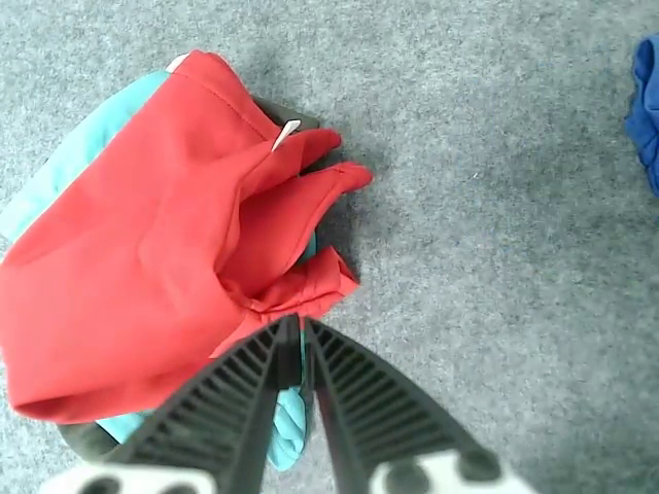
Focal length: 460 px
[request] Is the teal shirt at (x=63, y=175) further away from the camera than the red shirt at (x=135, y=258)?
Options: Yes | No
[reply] Yes
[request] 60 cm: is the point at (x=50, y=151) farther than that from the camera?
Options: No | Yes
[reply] No
